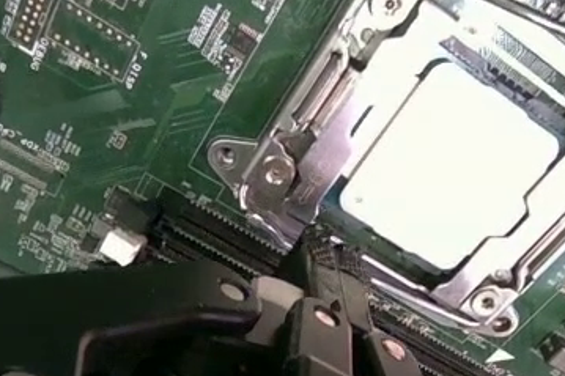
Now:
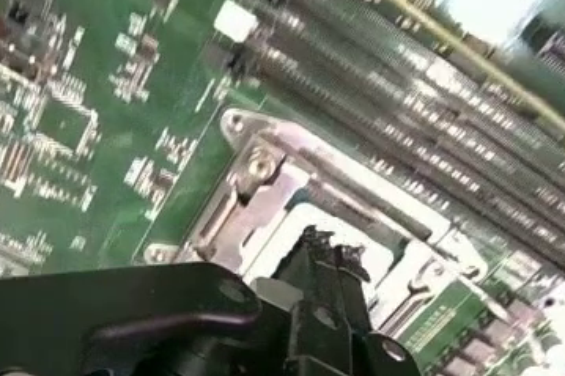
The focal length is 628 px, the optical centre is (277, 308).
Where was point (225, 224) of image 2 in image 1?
[330, 99]
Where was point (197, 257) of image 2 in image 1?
[285, 153]
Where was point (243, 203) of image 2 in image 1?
[357, 68]
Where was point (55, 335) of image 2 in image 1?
on the gripper
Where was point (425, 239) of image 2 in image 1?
out of view
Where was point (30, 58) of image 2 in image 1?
out of view
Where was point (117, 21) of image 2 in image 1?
out of view
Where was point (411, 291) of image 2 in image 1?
out of view
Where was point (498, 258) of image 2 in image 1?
out of view
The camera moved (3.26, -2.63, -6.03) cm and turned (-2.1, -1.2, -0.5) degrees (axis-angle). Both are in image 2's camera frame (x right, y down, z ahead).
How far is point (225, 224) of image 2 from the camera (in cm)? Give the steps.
In image 1: (330, 99)
Lens distortion: small
With the camera's turn undone = (330, 99) rotated by (2.1, 1.2, 0.5) degrees = (346, 73)
Shift in y = 73 - 224 = -151 px
Pixels from centre = 73 - 308 = -235 px
Depth = (focal length * move down - pixels from centre * move ahead) / shift = (628 * (-2.63) - (-235) * (-6.03)) / (-151) = (-1651.64 - 1417.05) / (-151) = -3068.69 / (-151) = 20.3 cm
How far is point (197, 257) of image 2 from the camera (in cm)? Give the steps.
In image 1: (285, 153)
Lens distortion: small
With the camera's turn undone = (285, 153) rotated by (2.1, 1.2, 0.5) degrees = (300, 128)
Shift in y = 128 - 257 = -129 px
Pixels from centre = 128 - 308 = -180 px
Depth = (focal length * move down - pixels from centre * move ahead) / shift = (628 * (-2.63) - (-180) * (-6.03)) / (-129) = (-1651.64 - 1085.4) / (-129) = -2737.04 / (-129) = 21.2 cm
